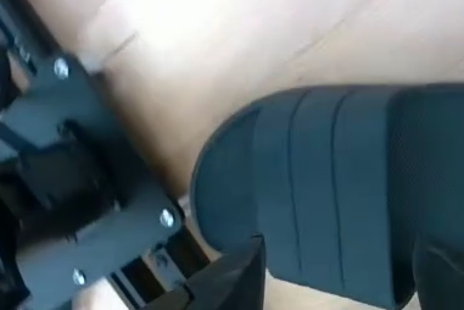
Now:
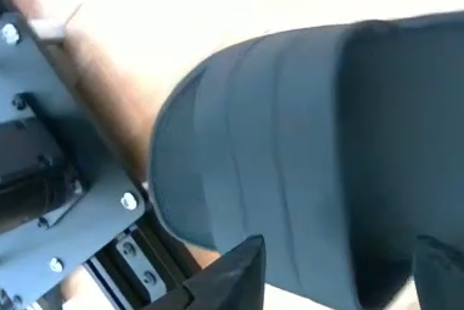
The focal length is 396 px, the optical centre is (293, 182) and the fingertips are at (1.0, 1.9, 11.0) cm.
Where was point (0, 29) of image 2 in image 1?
[49, 64]
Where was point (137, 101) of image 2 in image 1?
[170, 127]
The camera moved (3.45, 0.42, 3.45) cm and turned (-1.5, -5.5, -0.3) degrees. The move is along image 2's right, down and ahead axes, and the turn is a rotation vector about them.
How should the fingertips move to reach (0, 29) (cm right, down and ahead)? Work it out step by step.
Match in image 1: (49, 64)
Lens distortion: small
Corrected for the turn = (49, 64) rotated by (1.5, 5.5, 0.3) degrees = (98, 58)
Parallax in x = 98 - 0 = 98 px
Pixels from centre = 98 - 293 = -195 px
Depth = (focal length × move right - pixels from centre × move ahead) / parallax = (396 × 3.45 - (-195) × 3.45) / 98 = (1366.2 - (-672.75)) / 98 = 2038.95 / 98 = 20.8 cm
Right of the camera ≈ -15.6 cm
Down from the camera ≈ -8.1 cm
From the fingertips = (right, down, depth) - fingertips = (-15.6, -8.1, 20.8) - (1.0, 1.9, 11.0) = (-16.6, -10.0, 9.8) cm
Between the fingers? no
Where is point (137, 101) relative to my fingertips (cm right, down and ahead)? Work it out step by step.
Match in image 1: (170, 127)
Lens distortion: small
Corrected for the turn = (170, 127) rotated by (1.5, 5.5, 0.3) degrees = (211, 117)
Parallax in x = 211 - 137 = 74 px
Pixels from centre = 211 - 293 = -82 px
Depth = (focal length × move right - pixels from centre × move ahead) / parallax = (396 × 3.45 - (-82) × 3.45) / 74 = (1366.2 - (-282.9)) / 74 = 1649.1 / 74 = 22.3 cm
Right of the camera = (x - centre x) × depth / focal length = (137 - 293) × 22.3 / 396 = -8.8 cm
Down from the camera = (y - centre y) × depth / focal length = (101 - 182) × 22.3 / 396 = -4.6 cm
From the fingertips = (right, down, depth) - fingertips = (-8.8, -4.6, 22.3) - (1.0, 1.9, 11.0) = (-9.8, -6.5, 11.3) cm
Between the fingers? no
